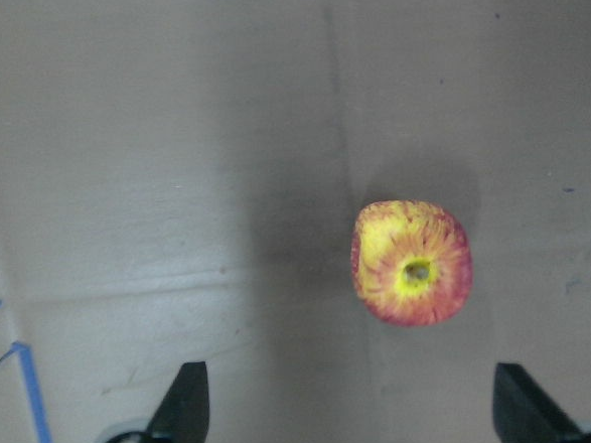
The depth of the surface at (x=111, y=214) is 300 mm.
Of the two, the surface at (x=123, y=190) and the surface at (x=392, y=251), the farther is the surface at (x=123, y=190).
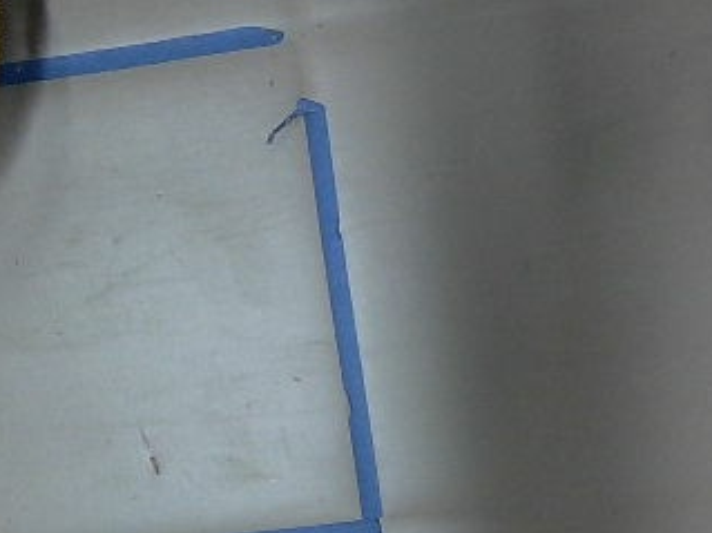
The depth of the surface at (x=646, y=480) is 477 mm.
